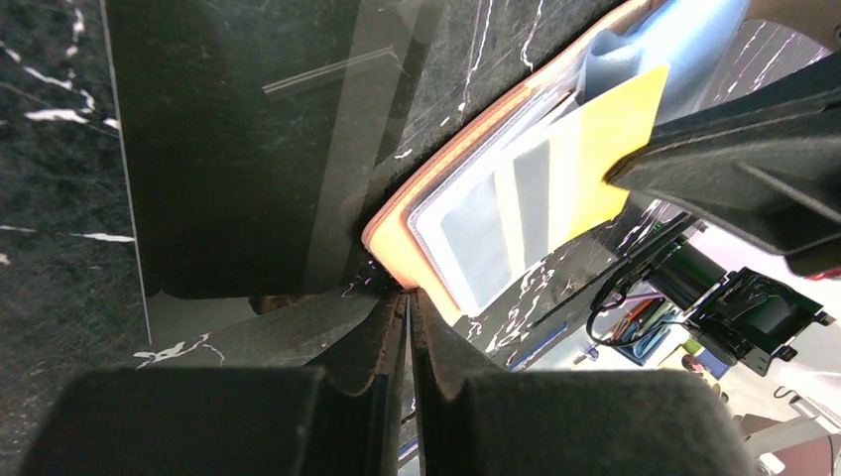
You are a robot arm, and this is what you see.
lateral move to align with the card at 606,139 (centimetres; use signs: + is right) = 6.1
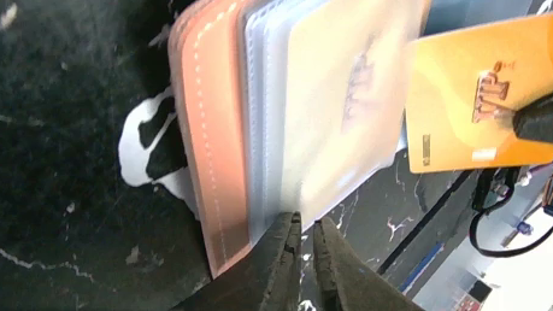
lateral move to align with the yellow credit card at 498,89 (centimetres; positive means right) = 5.9
